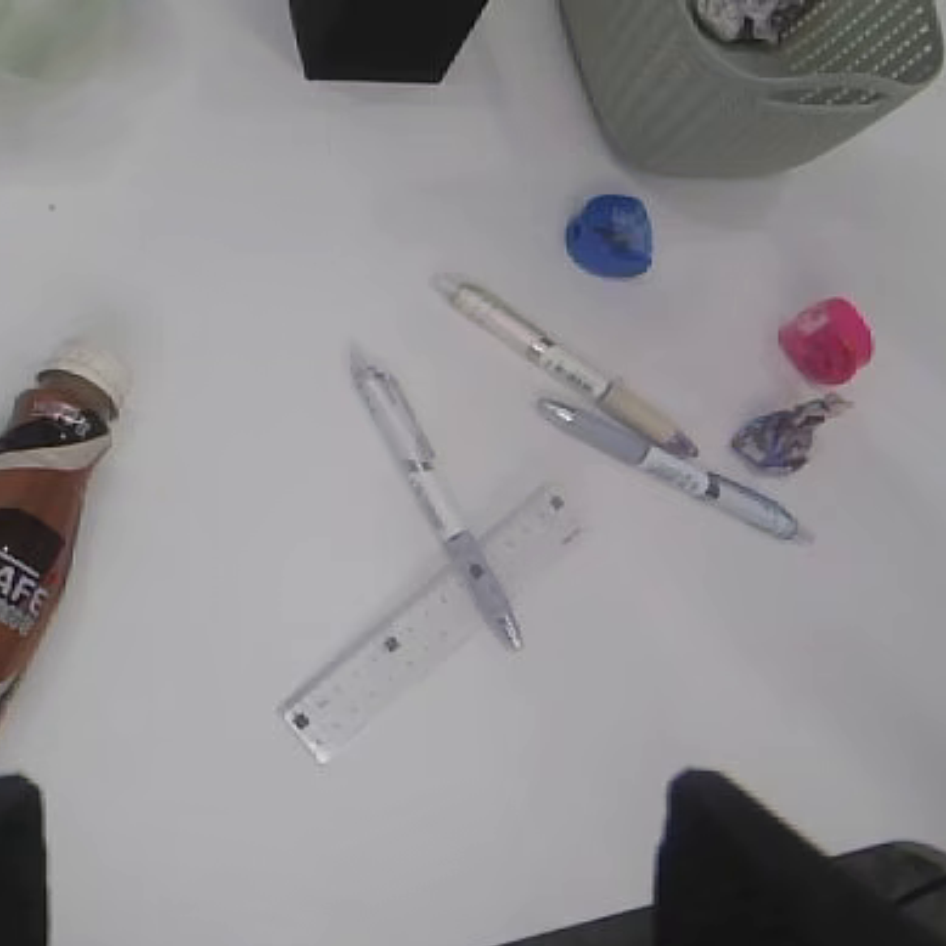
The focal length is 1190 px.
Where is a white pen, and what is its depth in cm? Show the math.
Location: (383, 395)
Edge pixels: (361, 355), (519, 648)
Span in pixels = sqrt((519 - 361)**2 + (648 - 355)**2) = 333 px
True span ~ 14.6 cm
Depth = focal length * true span / span in pixels = 1190 * 14.6 / 333 = 52.2 cm
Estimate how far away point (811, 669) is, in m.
0.556
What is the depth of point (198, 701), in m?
0.465
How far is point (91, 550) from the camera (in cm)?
46.9
